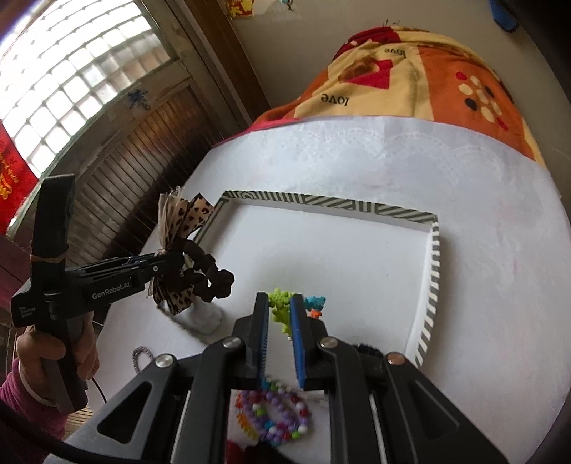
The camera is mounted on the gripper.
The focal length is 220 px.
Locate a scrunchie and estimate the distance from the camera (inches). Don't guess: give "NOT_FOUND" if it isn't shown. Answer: column 207, row 282, 8.8 inches
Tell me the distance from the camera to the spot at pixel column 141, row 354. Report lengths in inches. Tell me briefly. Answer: 11.2 inches from the camera.
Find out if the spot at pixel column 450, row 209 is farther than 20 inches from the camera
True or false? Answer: False.
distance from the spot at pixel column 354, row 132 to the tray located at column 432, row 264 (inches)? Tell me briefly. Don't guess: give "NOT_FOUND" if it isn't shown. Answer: Roughly 9.3 inches.
